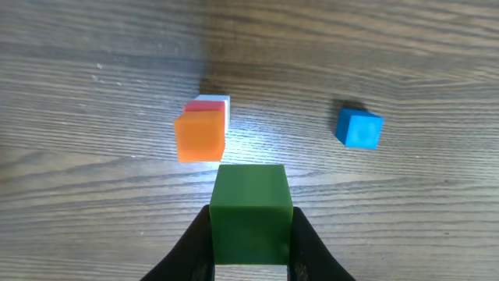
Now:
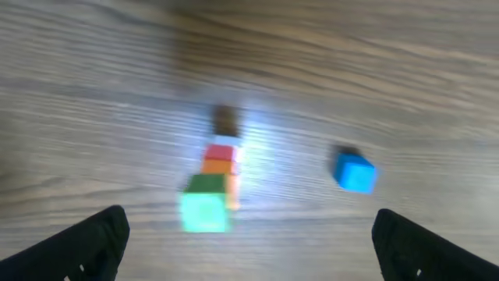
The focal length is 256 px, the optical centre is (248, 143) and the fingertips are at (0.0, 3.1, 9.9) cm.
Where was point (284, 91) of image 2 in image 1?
[273, 40]
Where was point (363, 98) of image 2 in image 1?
[364, 42]
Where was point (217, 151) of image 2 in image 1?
[204, 104]
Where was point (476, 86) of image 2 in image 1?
[493, 18]
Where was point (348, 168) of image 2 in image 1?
[350, 122]
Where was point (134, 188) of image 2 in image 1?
[118, 160]
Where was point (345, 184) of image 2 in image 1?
[348, 140]
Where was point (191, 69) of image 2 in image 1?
[168, 19]
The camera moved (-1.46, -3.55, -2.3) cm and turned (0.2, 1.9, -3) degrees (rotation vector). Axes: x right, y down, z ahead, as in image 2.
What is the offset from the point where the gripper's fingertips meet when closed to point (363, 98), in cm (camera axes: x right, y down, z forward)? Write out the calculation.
In image 1: (364, 42)
Lens distortion: small
Without the rotation = (364, 42) rotated by (-0.2, -1.9, 3) degrees = (359, 50)
Parallax in y = 50 − 98 = -48 px
Pixels from centre = 50 − 143 = -93 px
Depth = (focal length × move down − pixels from centre × move ahead) / parallax = (256 × (-3.55) − (-93) × (-2.3)) / (-48) = (-908.8 − 213.9) / (-48) = -1122.7 / (-48) = 23.4 cm
Right of the camera = (x − centre x) × depth / focal length = (363 − 248) × 23.4 / 256 = 10.5 cm
Down from the camera = (y − centre y) × depth / focal length = (98 − 143) × 23.4 / 256 = -4.1 cm
Offset = (right, down, depth) − fingertips = (10.5, -4.1, 23.4) − (0.0, 3.1, 9.9) = (10.5, -7.2, 13.5) cm
Would closing now pinch that exact spot? no
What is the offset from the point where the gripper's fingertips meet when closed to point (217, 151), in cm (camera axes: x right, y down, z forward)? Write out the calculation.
In image 1: (204, 104)
Lens distortion: small
Without the rotation = (204, 104) rotated by (-0.2, -1.9, 3) degrees = (197, 102)
Parallax in y = 102 − 151 = -49 px
Pixels from centre = 102 − 143 = -41 px
Depth = (focal length × move down − pixels from centre × move ahead) / parallax = (256 × (-3.55) − (-41) × (-2.3)) / (-49) = (-908.8 − 94.3) / (-49) = -1003.1 / (-49) = 20.5 cm
Right of the camera = (x − centre x) × depth / focal length = (217 − 248) × 20.5 / 256 = -2.5 cm
Down from the camera = (y − centre y) × depth / focal length = (151 − 143) × 20.5 / 256 = 0.6 cm
Offset = (right, down, depth) − fingertips = (-2.5, 0.6, 20.5) − (0.0, 3.1, 9.9) = (-2.5, -2.5, 10.6) cm
Would closing now pinch that exact spot? no
